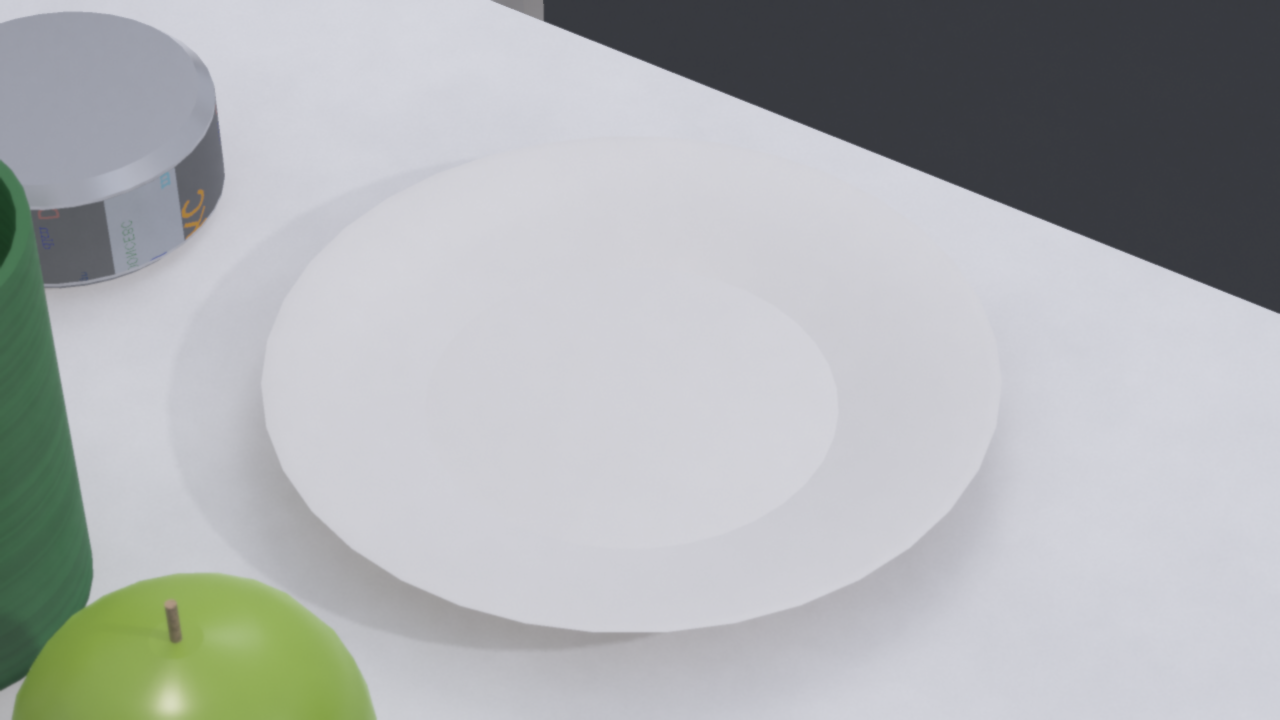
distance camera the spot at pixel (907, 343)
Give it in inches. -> 29.4in
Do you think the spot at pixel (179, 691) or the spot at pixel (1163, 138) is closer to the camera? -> the spot at pixel (179, 691)
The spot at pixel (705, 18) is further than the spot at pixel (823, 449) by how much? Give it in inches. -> 51.3in
